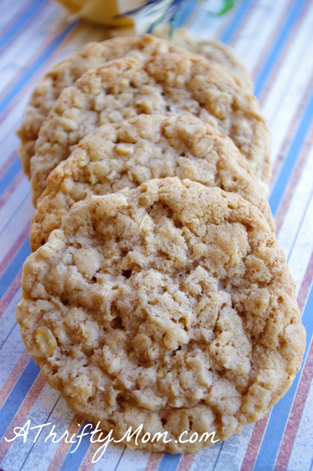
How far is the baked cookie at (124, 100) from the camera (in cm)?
26.0
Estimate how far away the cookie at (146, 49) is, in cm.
27.5
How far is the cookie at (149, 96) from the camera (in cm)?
26.0
